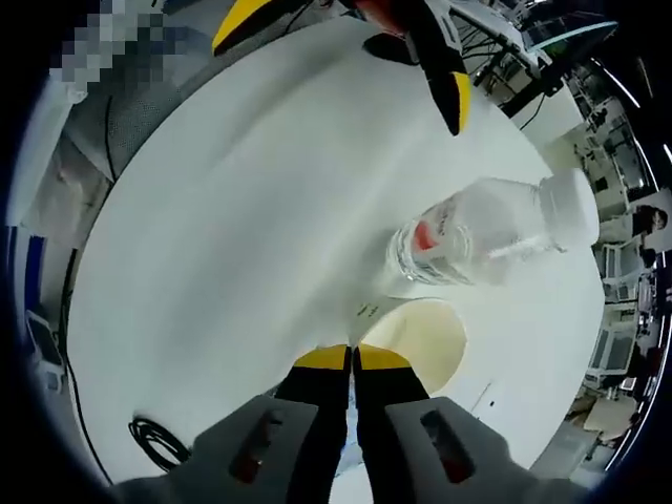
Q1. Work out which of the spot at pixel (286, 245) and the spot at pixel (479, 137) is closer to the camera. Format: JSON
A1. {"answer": "spot at pixel (286, 245)"}

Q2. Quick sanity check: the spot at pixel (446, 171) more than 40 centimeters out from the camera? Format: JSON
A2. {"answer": false}

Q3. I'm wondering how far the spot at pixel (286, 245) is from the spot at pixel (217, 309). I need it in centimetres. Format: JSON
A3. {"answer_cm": 9.0}

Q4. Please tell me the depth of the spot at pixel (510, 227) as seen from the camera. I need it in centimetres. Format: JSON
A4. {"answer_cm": 7.7}

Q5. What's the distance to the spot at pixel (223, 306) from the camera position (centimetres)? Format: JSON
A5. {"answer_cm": 17.6}

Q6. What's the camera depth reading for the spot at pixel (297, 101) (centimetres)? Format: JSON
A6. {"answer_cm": 22.2}

